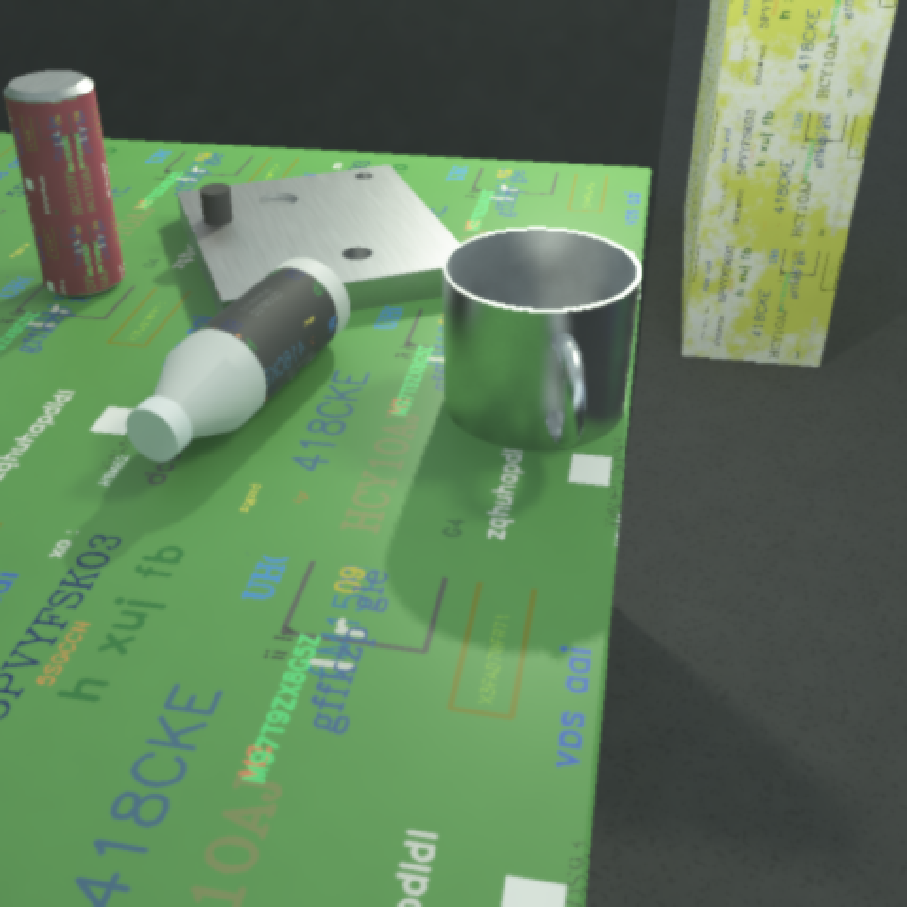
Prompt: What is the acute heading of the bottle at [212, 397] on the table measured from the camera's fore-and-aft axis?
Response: 22 deg

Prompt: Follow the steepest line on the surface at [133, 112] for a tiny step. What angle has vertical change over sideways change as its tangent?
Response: 90 deg

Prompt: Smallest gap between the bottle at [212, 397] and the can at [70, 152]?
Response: 12.5 cm

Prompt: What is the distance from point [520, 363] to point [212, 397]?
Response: 15.4 cm

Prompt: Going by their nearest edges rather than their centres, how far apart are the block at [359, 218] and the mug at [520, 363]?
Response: 8.9 cm

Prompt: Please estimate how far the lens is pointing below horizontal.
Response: 34 deg

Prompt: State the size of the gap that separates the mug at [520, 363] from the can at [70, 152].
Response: 24.9 cm

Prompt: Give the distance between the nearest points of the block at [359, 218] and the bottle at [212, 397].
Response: 1.0 cm

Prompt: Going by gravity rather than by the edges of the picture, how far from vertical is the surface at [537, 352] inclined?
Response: 0 deg

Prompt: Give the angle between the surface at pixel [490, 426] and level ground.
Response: 88 deg

